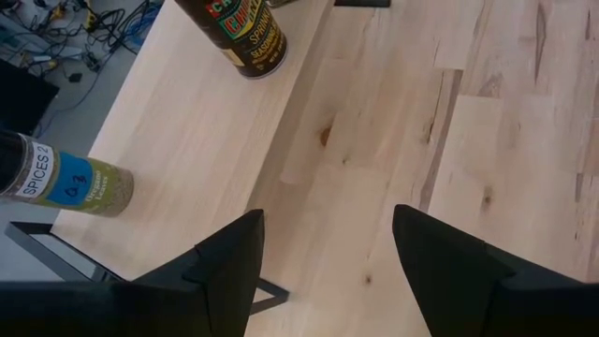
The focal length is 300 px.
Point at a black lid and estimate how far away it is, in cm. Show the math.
Pixel: (11, 140)
Edges: (12, 132), (12, 182)
Span in the image = 182 − 132 = 50 px
True span ≈ 3.2 cm
Depth = focal length × true span ÷ span in the image = 300 × 3.2 ÷ 50 = 19.2 cm
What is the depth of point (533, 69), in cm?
31.9
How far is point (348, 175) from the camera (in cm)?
35.5
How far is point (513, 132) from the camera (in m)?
0.31
